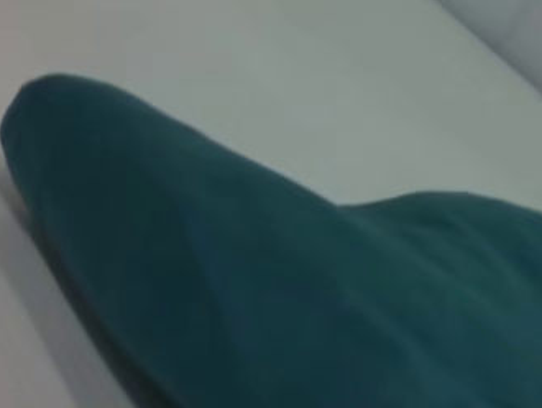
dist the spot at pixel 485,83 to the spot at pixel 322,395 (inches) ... 26
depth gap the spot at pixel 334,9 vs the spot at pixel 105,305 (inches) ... 20
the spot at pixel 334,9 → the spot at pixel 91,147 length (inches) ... 20
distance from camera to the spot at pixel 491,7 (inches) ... 40
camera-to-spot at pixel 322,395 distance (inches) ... 9
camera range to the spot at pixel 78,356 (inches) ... 11
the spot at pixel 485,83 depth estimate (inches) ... 34
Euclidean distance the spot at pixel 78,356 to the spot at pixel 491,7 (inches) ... 33
